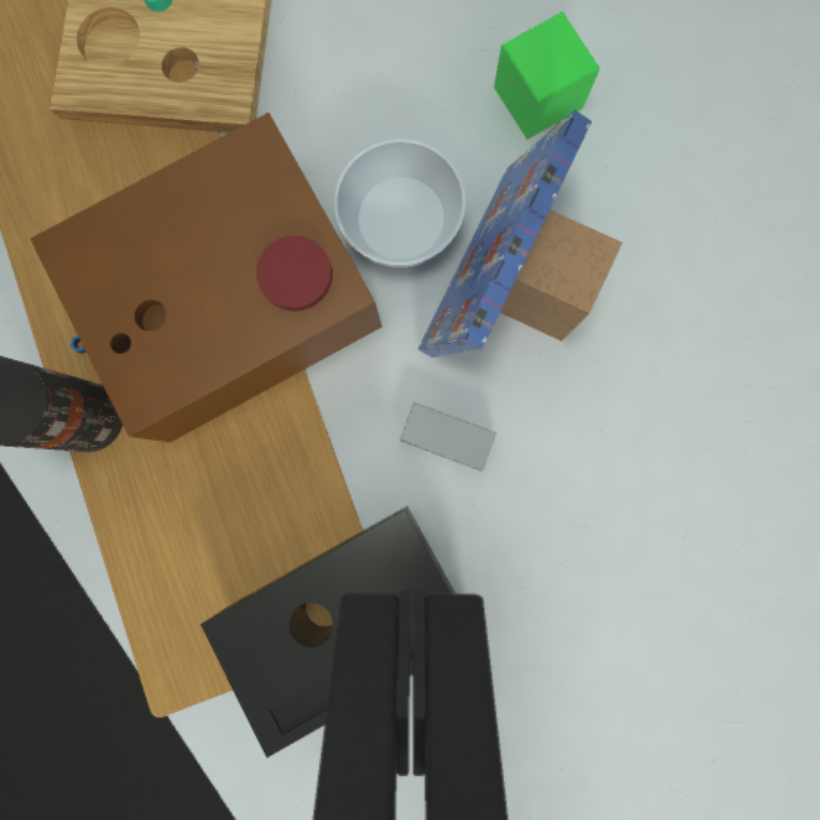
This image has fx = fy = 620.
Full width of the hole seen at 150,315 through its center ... 2.3 cm
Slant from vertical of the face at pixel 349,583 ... 90 deg
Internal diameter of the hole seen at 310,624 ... 3.0 cm
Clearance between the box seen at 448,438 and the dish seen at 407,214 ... 10.5 cm
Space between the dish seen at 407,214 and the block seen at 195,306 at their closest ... 0.6 cm
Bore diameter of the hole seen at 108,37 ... 5.4 cm
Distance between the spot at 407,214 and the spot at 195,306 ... 18.8 cm
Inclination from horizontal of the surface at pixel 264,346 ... 0 deg
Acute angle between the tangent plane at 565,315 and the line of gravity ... 0 deg
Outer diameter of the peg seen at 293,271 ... 5.2 cm
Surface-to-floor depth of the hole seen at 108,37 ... 1.2 cm
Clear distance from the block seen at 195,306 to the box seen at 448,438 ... 6.8 cm
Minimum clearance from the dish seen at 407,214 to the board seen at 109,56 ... 9.7 cm
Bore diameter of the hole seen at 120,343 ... 1.5 cm
